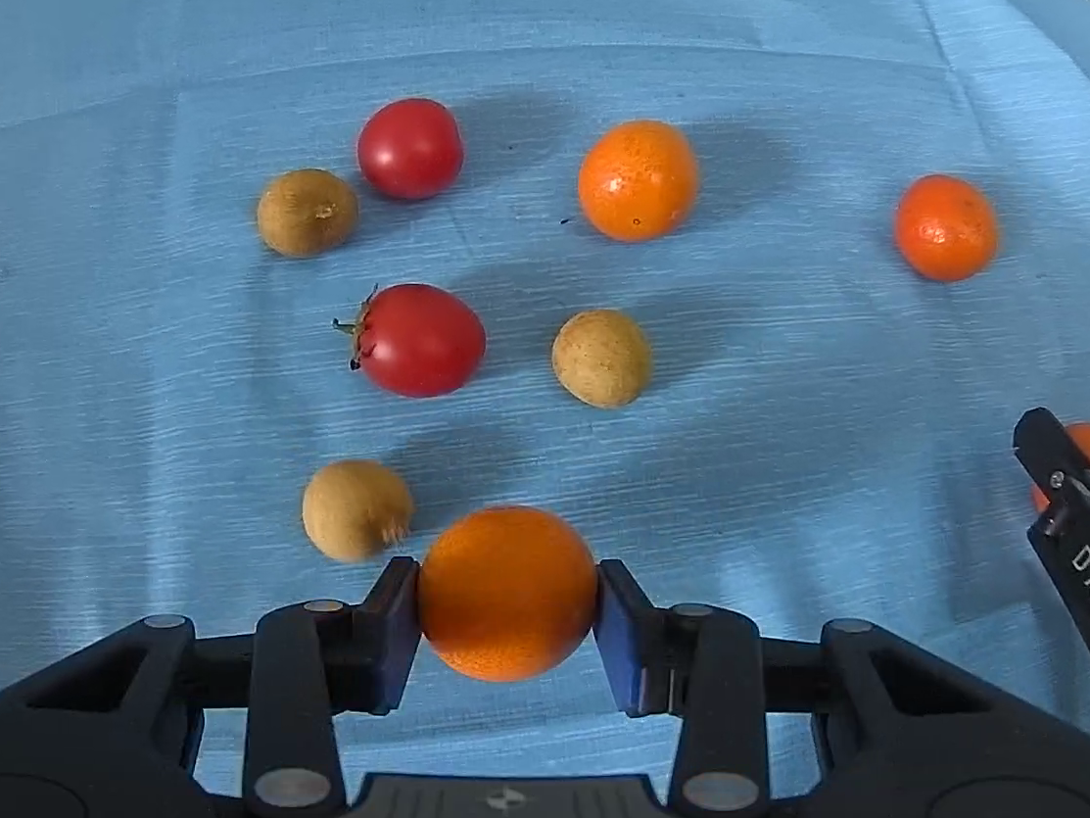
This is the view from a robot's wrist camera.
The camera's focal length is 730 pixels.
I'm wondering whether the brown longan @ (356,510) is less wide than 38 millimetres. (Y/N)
Y.
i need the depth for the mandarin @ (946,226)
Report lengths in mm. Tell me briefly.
The camera sees the mandarin @ (946,226) at a depth of 204 millimetres.
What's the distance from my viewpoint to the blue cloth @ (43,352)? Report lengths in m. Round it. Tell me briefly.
The range from the camera to the blue cloth @ (43,352) is 0.19 metres.
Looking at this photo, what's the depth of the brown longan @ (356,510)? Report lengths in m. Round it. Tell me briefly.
From the viewpoint of this photo, the brown longan @ (356,510) is 0.17 metres away.
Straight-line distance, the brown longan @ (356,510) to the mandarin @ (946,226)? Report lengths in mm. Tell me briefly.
Measured point to point, the brown longan @ (356,510) and the mandarin @ (946,226) are 201 millimetres apart.
